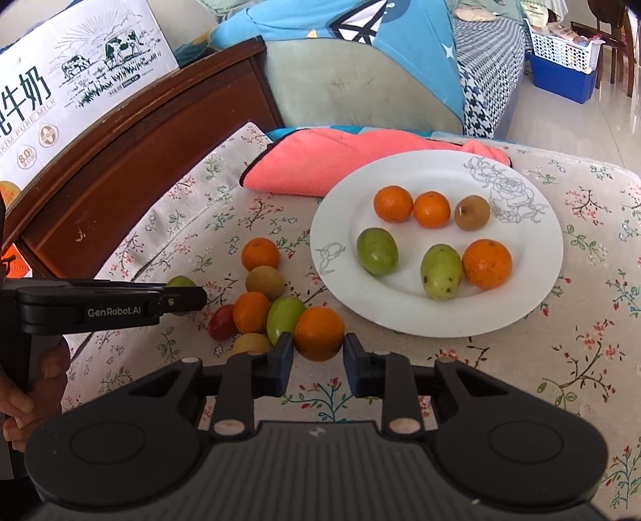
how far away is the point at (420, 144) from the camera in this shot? Depth: 29.0 cm.
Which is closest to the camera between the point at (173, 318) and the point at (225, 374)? The nearer one is the point at (225, 374).
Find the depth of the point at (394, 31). The depth is 27.0 cm.
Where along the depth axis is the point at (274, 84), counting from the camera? About 45.1 cm from the camera.
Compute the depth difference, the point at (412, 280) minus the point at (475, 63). That's about -23.2 cm.
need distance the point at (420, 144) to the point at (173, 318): Roughly 30.8 cm.
